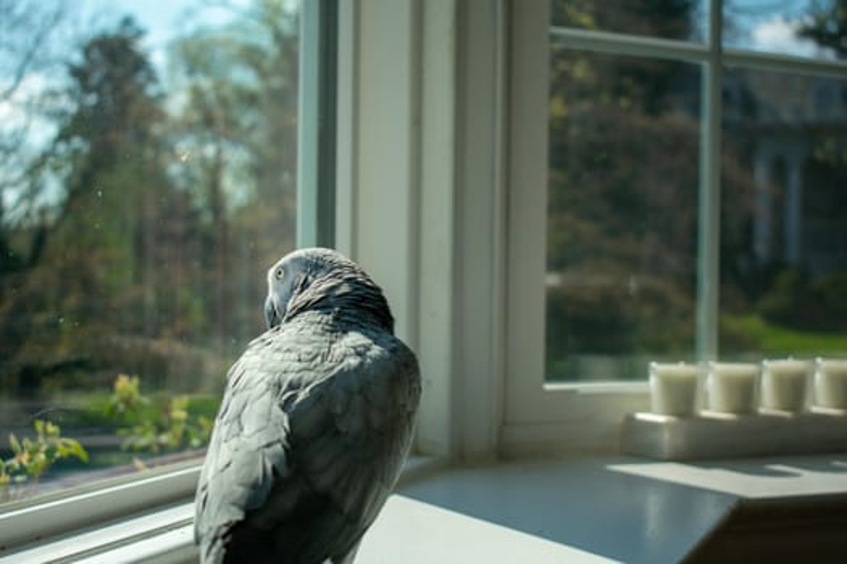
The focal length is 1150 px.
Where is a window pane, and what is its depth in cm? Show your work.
Location: (620, 215)
Edges: (613, 376), (623, 57)
Apparent span = √((623 − 613)² + (376 − 57)²) = 319 px
Actual span ≈ 43.1 cm
Depth = focal length × actual span / apparent span = 1150 × 43.1 / 319 = 155.4 cm
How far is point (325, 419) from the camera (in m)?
0.88
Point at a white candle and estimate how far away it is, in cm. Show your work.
Location: (731, 387)
Edges: (728, 411), (736, 363)
Apparent span = √((736 − 728)² + (411 − 363)²) = 49 px
Actual span ≈ 5.7 cm
Depth = focal length × actual span / apparent span = 1150 × 5.7 / 49 = 133.8 cm
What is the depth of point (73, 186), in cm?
108.3
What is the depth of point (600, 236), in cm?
155.1
